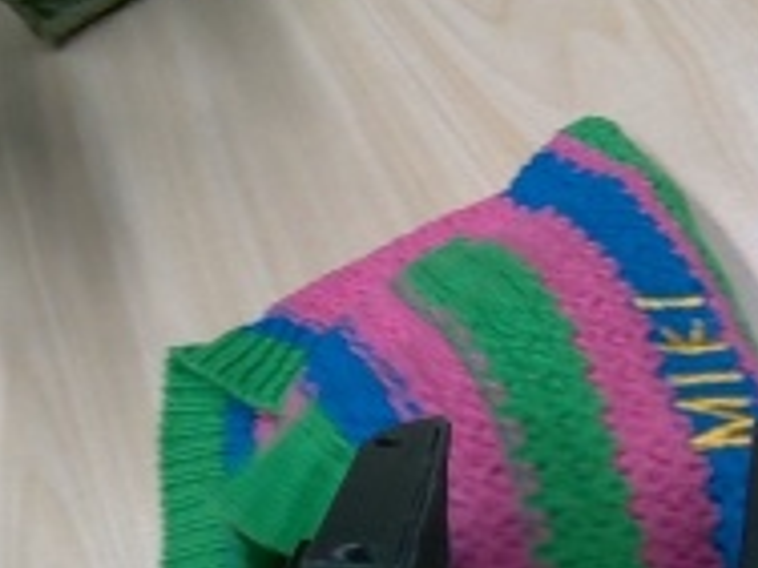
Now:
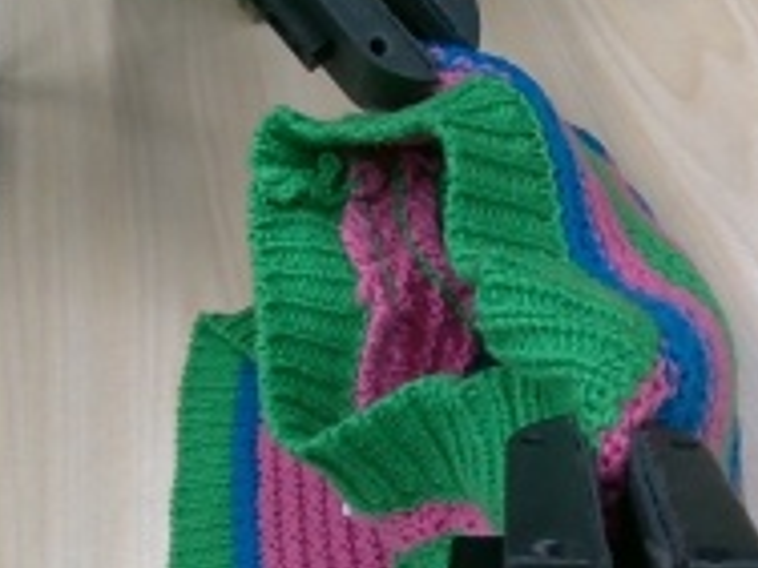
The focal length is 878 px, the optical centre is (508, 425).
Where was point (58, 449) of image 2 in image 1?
out of view
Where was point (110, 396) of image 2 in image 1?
out of view
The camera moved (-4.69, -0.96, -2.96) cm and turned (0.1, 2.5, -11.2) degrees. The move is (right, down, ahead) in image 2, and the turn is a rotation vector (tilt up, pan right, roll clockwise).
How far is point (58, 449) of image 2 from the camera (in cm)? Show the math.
Match in image 1: out of view, so can't triangulate
Depth by eye ≈ 25.4 cm
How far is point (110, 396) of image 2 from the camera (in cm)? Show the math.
Match in image 1: out of view, so can't triangulate
Depth by eye ≈ 25.9 cm
